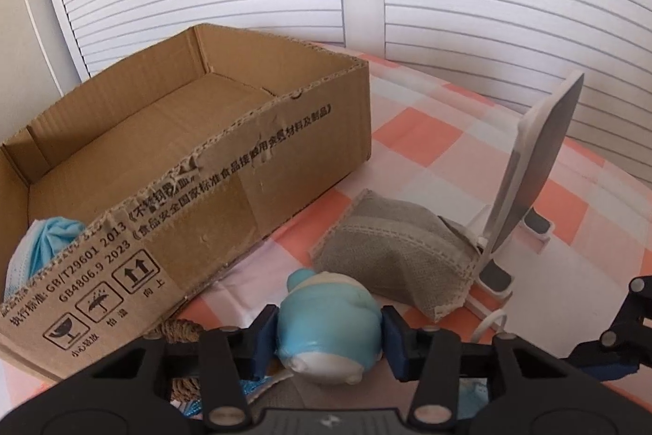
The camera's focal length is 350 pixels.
Query: To put the cardboard box @ (181,187) dead centre, is aiming the camera a bit more to the left the correct fix?
Result: yes
Query: Hooking the cardboard box @ (181,187) and towing it rightward across the picture would take it which way, away from the centre or toward the centre?
Result: toward the centre
